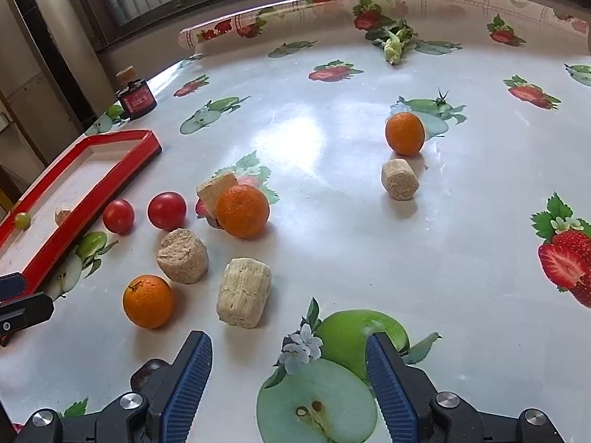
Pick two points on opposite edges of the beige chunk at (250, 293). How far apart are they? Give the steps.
True size ≈ 2.8 cm
Endpoints: (219, 286), (268, 298)
Apparent size = √((268 − 219)² + (298 − 286)²) = 50 px
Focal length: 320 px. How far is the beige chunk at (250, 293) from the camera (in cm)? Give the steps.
Distance from the camera = focal length × true size ÷ apparent size = 320 × 2.8 ÷ 50 = 17.9 cm
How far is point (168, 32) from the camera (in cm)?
142.2
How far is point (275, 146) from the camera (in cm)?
29.7
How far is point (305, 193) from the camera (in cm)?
24.3
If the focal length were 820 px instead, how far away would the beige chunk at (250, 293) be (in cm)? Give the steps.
Distance from the camera = focal length × true size ÷ apparent size = 820 × 2.8 ÷ 50 = 45.9 cm
